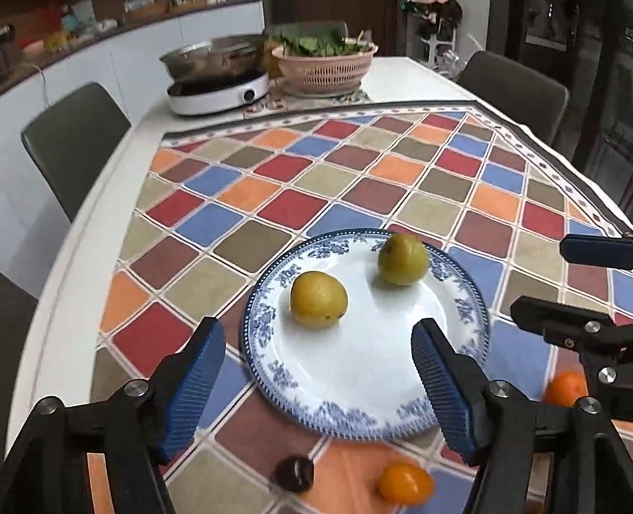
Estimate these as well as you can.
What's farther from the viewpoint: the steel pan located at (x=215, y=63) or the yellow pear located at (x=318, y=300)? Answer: In terms of distance to the camera, between the steel pan located at (x=215, y=63) and the yellow pear located at (x=318, y=300) the larger belongs to the steel pan.
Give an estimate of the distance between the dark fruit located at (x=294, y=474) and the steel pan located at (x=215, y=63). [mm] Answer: The distance separating the dark fruit located at (x=294, y=474) and the steel pan located at (x=215, y=63) is roughly 700 millimeters.
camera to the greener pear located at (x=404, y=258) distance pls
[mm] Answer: In camera coordinates, the greener pear located at (x=404, y=258) has a depth of 289 millimeters.
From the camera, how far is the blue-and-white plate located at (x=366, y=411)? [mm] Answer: In camera coordinates, the blue-and-white plate located at (x=366, y=411) has a depth of 227 millimeters.
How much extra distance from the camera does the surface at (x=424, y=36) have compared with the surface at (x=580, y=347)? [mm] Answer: The depth of the surface at (x=424, y=36) exceeds that of the surface at (x=580, y=347) by 1616 millimeters.
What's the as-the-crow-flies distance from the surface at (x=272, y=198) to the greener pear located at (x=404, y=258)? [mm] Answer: As the crow flies, the surface at (x=272, y=198) to the greener pear located at (x=404, y=258) is 211 millimeters.
